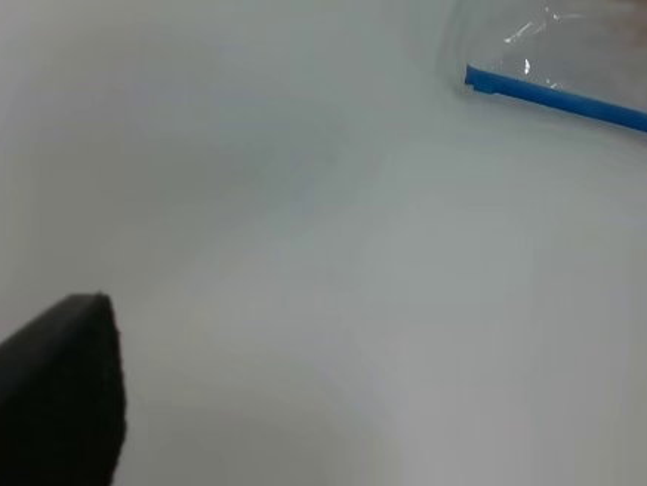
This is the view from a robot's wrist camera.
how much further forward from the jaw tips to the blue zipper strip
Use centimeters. about 32.9 centimeters
